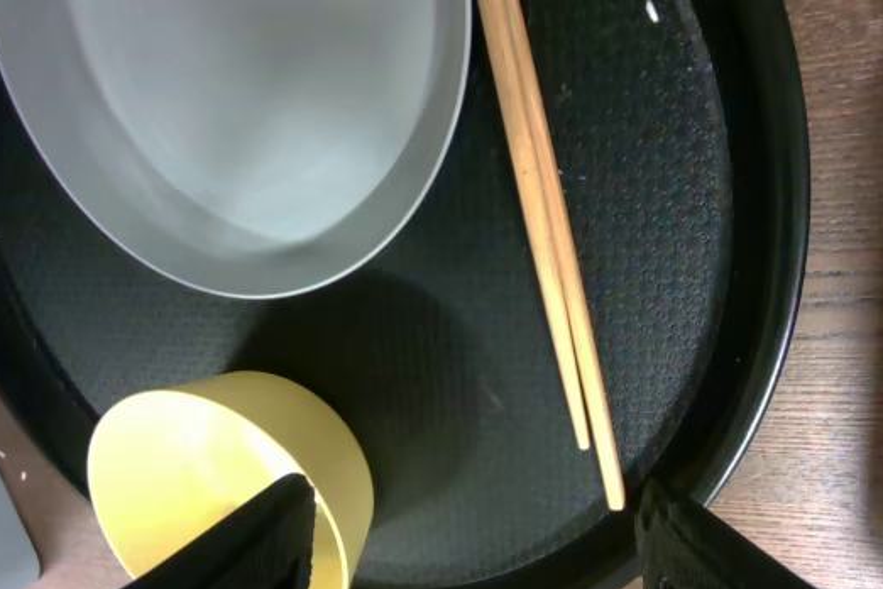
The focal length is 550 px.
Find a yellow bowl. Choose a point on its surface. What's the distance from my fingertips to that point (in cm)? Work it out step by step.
Where the fingertips would meet: at (471, 505), depth ≈ 9.5 cm
Yellow bowl: at (197, 442), depth ≈ 25.3 cm
Ahead = object depth − fingertip depth = 25.3 − 9.5 = 15.8 cm
Right of the fingertips ≈ -12.7 cm
Down from the fingertips ≈ 2.9 cm
Distance = √(ahead² + right² + down²) = √(15.8² + (-12.7)² + 2.9²) = 20.5 cm
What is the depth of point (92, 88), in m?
0.217
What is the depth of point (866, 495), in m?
0.178
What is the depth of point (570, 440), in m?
0.202
